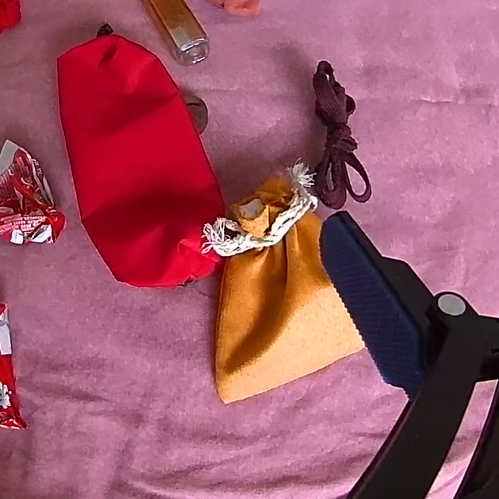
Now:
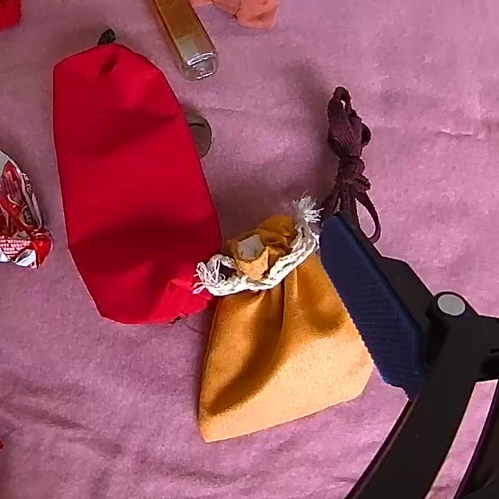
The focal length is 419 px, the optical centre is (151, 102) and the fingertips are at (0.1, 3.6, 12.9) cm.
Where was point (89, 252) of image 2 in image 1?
[101, 223]
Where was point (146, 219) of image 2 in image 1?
[153, 190]
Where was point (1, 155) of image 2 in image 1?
[11, 144]
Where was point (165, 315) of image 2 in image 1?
[178, 276]
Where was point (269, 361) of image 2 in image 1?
[279, 313]
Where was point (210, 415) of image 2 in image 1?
[227, 374]
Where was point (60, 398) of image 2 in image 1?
[80, 373]
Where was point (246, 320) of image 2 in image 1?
[253, 277]
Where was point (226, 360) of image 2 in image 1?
[238, 318]
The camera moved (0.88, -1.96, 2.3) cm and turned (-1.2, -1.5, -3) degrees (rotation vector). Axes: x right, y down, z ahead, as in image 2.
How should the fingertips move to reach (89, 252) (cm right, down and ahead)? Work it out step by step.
In image 1: (101, 223)
Lens distortion: too large to triangulate
Depth ≈ 24.1 cm
Right of the camera ≈ -3.8 cm
Down from the camera ≈ 9.1 cm
From the fingertips = (right, down, depth) − fingertips = (-3.8, 9.1, 24.1) − (0.1, 3.6, 12.9) = (-3.9, 5.5, 11.2) cm
Between the fingers? no
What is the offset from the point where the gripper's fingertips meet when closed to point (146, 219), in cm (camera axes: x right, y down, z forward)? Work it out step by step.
In image 1: (153, 190)
Lens distortion: small
With the camera's turn undone = (153, 190) rotated by (1.2, 1.5, 3) degrees = (160, 181)
Shift in y = 181 − 219 = -38 px
Pixels from centre = 181 − 102 = 79 px
Depth = (focal length × move down − pixels from centre × move ahead) / shift = (419 × (-1.96) − 79 × 2.3) / (-38) = (-821.24 − 181.7) / (-38) = -1002.94 / (-38) = 26.4 cm
Right of the camera ≈ -0.3 cm
Down from the camera ≈ 7.6 cm
From the fingertips = (right, down, depth) − fingertips = (-0.3, 7.6, 26.4) − (0.1, 3.6, 12.9) = (-0.4, 4.0, 13.5) cm
Between the fingers? no
